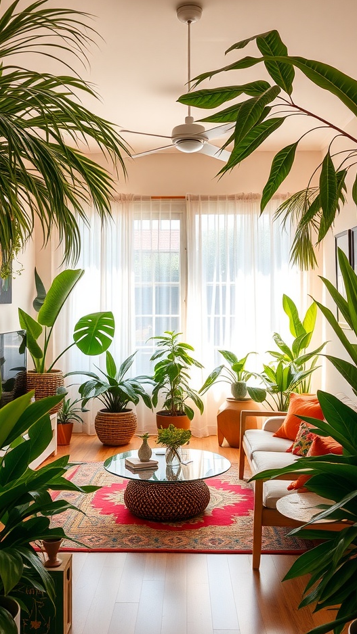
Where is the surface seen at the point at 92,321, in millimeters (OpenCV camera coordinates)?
(-834, 47, 5666)

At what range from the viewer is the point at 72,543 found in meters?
3.38

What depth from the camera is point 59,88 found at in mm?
4235

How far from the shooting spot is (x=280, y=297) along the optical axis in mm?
6143

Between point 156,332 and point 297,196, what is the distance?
93.8 inches

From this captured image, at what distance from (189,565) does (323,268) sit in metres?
3.77

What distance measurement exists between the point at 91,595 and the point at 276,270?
410cm

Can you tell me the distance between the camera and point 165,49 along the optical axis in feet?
12.3

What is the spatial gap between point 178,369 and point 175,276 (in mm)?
1112

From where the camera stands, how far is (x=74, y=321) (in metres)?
6.24

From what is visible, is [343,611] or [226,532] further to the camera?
[226,532]

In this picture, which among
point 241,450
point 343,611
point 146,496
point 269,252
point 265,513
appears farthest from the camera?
point 269,252

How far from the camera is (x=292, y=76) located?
45.5 inches

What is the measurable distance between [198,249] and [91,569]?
3.77 metres

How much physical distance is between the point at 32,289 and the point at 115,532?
132 inches

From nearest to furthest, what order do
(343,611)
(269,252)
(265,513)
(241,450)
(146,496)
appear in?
1. (343,611)
2. (265,513)
3. (146,496)
4. (241,450)
5. (269,252)

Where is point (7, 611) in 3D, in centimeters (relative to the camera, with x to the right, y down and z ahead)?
(-50, 86, 170)

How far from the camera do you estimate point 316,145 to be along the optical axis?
6.00 meters

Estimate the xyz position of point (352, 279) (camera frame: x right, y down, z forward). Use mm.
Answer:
(508, -109, 1703)

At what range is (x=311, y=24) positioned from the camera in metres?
3.39

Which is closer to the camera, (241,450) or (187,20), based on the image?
(187,20)

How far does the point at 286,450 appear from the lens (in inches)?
153
